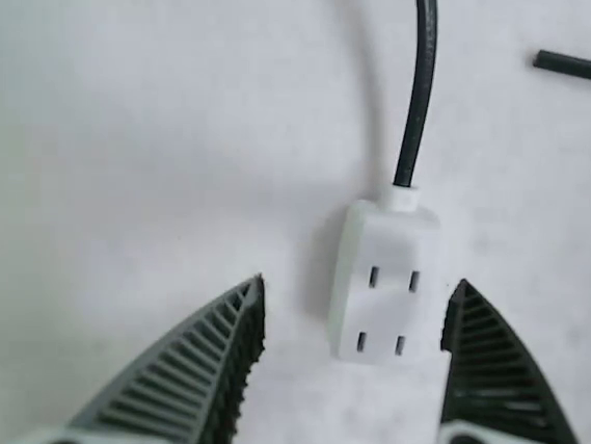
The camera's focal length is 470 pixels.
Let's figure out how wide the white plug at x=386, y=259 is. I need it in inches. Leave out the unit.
1.1

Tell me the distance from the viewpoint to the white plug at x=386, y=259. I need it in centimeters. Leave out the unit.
13.6

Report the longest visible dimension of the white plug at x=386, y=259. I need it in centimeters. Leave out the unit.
5.4

